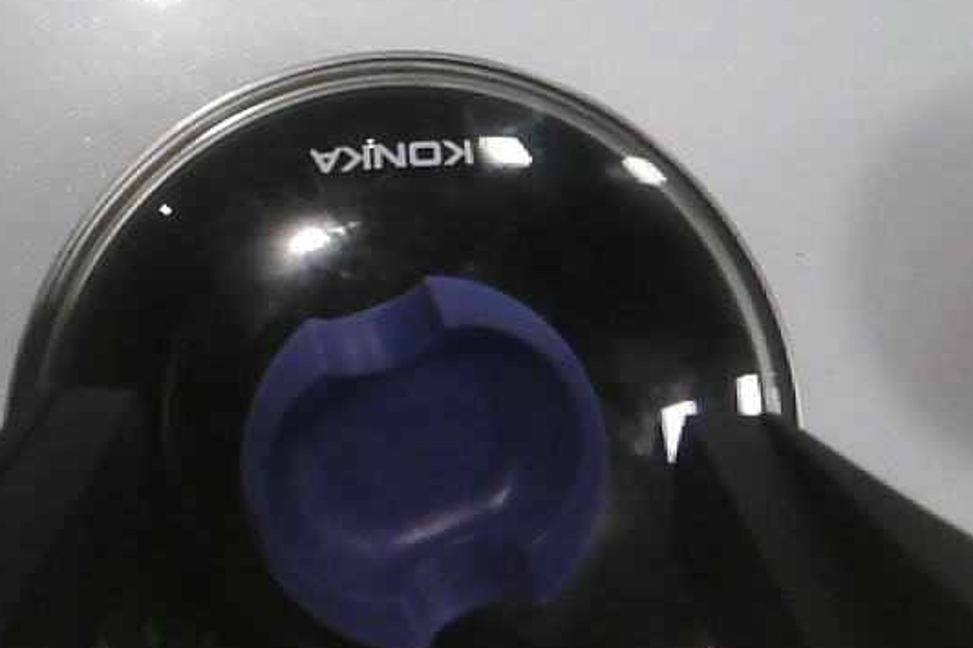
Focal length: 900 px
Can you estimate how wide the knob at [427, 489] actually is (cm)? Format: JSON
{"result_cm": 5.7}
Checking: how far is the knob at [427, 489] from my camera right now (cm)? Format: JSON
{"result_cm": 14.6}
